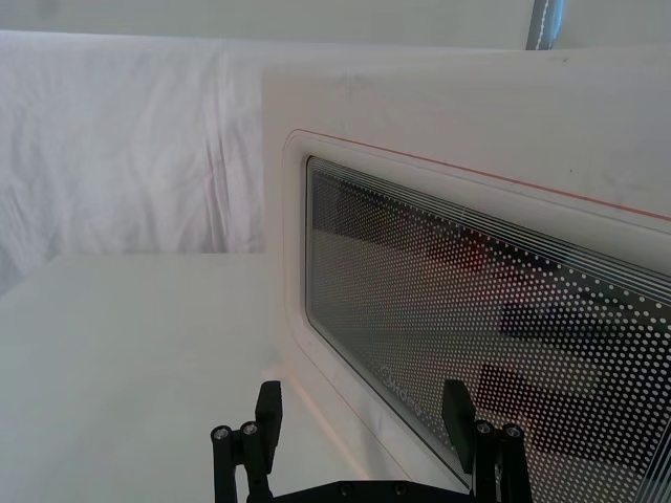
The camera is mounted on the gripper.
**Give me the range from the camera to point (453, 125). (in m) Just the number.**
0.157

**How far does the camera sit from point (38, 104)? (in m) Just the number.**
0.597

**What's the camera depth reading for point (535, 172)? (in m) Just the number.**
0.133

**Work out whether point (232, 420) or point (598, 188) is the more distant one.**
point (232, 420)

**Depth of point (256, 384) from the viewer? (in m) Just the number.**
0.365

